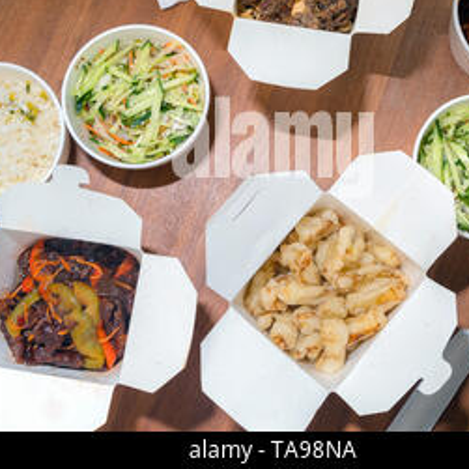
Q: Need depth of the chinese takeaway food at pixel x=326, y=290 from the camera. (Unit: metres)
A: about 0.604 m
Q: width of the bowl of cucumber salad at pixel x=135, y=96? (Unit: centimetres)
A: about 11.7 cm
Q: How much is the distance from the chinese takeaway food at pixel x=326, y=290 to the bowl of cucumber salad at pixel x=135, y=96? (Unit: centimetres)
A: about 22.2 cm
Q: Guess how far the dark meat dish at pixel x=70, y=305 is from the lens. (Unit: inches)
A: about 23.7 in
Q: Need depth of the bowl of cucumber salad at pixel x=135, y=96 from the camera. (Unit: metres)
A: about 0.660 m
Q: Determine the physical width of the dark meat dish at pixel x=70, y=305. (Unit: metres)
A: about 0.109 m
